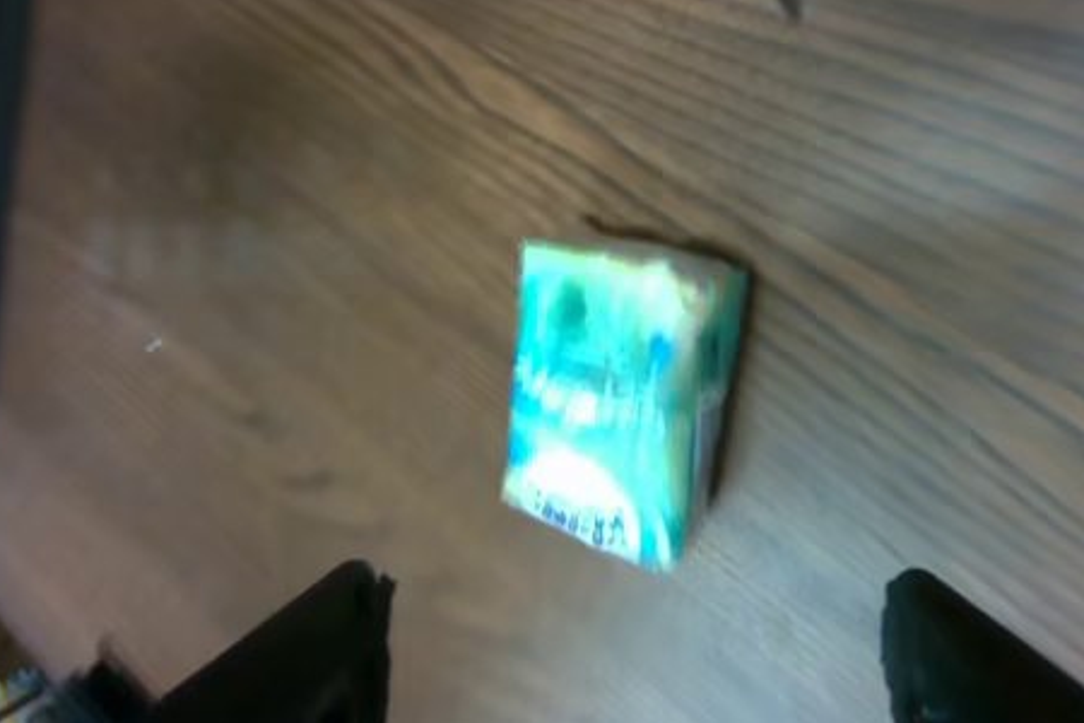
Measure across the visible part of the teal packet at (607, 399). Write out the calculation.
Actual size ≈ 5.1 cm
Edge pixels: (513, 383), (720, 418)
Size in pixels = √((720 - 513)² + (418 - 383)²) = 210 px
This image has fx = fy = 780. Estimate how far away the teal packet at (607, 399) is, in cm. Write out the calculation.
Depth = focal length × actual size / size in pixels = 780 × 5.1 / 210 = 18.9 cm
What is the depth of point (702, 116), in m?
0.19
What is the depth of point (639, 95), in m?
0.20
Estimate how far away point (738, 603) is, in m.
0.22
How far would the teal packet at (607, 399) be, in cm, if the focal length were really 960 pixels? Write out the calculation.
Depth = focal length × actual size / size in pixels = 960 × 5.1 / 210 = 23.3 cm
